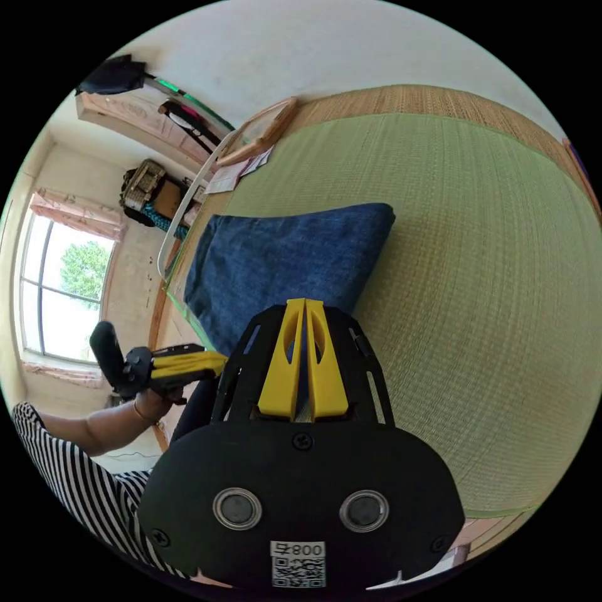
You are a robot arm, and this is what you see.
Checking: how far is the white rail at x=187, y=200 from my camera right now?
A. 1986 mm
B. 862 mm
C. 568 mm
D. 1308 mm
B. 862 mm
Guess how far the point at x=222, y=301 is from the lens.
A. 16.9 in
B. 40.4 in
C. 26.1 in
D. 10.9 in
A. 16.9 in
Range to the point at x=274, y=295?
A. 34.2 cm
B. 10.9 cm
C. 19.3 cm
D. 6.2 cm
A. 34.2 cm
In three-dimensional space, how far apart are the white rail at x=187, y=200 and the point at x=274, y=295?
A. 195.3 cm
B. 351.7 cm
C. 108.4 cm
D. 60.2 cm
C. 108.4 cm
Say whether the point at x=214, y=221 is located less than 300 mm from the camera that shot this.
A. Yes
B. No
B. No
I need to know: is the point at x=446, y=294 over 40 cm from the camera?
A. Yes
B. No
B. No
